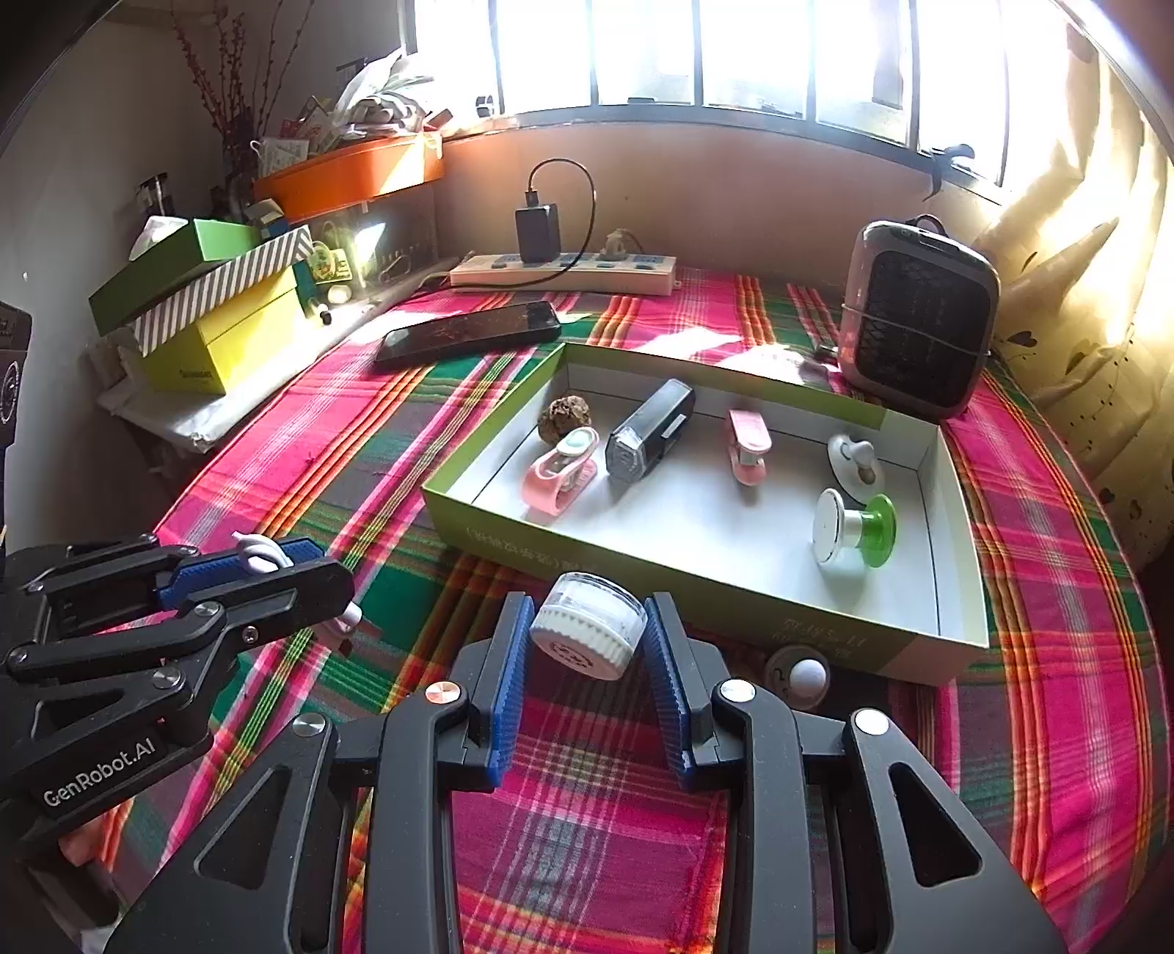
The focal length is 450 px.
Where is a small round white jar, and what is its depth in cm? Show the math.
Pixel: (587, 624)
Opposite edges: (544, 600), (635, 649)
Size in pixels = √((635 − 544)² + (649 − 600)²) = 103 px
Real size ≈ 2.5 cm
Depth = focal length × real size ÷ size in pixels = 450 × 2.5 ÷ 103 = 10.9 cm
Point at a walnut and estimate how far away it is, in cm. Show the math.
Pixel: (563, 416)
Opposite edges: (538, 431), (587, 403)
Size in pixels = √((587 − 538)² + (431 − 403)²) = 56 px
Real size ≈ 2.9 cm
Depth = focal length × real size ÷ size in pixels = 450 × 2.9 ÷ 56 = 23.3 cm
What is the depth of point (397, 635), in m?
0.171
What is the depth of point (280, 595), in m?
0.098
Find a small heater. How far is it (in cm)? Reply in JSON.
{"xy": [918, 316], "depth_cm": 22.2}
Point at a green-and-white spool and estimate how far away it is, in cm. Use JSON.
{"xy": [855, 529], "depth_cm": 16.5}
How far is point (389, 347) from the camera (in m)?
0.346
